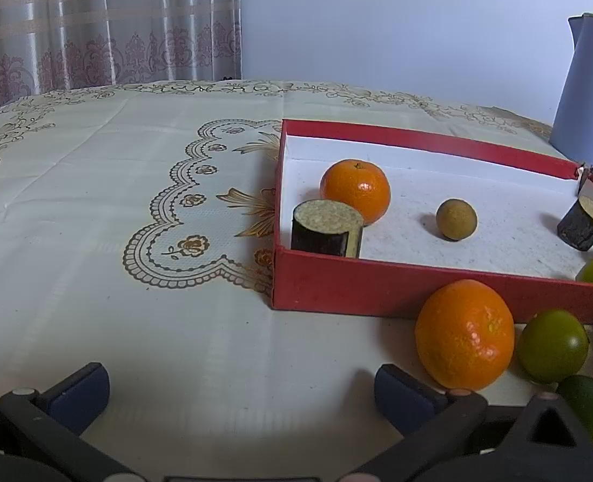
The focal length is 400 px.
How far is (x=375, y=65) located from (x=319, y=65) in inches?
6.90

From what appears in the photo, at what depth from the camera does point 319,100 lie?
1.663ft

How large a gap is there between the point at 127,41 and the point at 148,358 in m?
0.926

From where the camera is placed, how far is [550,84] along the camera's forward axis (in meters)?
0.935

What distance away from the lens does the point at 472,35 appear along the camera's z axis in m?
0.949

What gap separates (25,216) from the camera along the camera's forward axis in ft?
0.773

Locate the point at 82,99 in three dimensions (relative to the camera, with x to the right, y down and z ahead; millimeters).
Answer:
(-297, -210, 493)

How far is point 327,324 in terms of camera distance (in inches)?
7.06

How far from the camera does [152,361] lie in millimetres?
152

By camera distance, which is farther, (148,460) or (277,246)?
(277,246)

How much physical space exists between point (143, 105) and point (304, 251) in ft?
1.247

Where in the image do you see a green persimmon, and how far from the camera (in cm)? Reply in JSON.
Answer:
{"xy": [552, 346], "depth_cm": 14.8}

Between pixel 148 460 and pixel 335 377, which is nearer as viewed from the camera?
pixel 148 460

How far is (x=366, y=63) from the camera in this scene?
110.8 centimetres

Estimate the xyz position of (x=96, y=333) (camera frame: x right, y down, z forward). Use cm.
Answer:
(-8.8, 4.1, 16.0)

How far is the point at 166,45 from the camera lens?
3.310 ft

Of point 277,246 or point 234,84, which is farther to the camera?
point 234,84

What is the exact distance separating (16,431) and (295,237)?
14.2 cm
